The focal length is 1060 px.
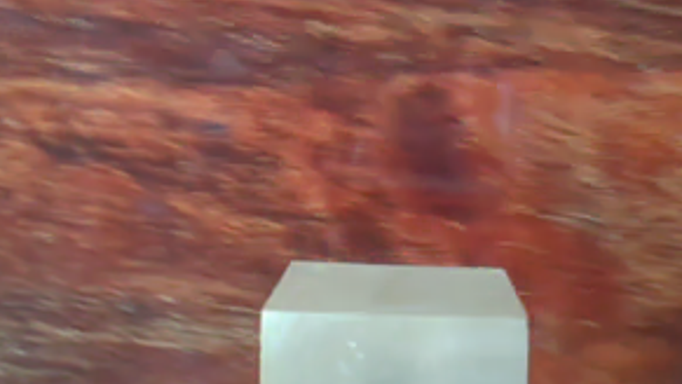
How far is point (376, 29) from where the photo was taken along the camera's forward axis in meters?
0.37

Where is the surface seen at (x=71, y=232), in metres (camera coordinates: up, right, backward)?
(-0.014, -0.097, -0.390)

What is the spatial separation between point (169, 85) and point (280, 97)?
4.0 cm

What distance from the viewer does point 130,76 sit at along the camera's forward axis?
0.38m

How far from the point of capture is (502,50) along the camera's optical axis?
37.1 centimetres

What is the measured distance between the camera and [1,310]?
395 mm

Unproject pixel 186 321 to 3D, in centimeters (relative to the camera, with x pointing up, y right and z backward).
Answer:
(-4.7, -5.5, -39.0)

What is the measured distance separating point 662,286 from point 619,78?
7.6 cm

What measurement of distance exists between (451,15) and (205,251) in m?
0.12

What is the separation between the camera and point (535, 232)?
0.38 meters

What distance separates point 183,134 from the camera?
1.257 ft

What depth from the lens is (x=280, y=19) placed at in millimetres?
376

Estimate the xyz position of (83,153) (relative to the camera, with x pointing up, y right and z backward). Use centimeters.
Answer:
(1.4, -9.2, -38.7)

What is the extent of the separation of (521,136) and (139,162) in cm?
13.7

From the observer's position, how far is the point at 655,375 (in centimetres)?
37.8

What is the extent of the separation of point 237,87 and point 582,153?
125mm

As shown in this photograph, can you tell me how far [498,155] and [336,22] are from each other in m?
0.07

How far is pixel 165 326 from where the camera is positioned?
391 millimetres
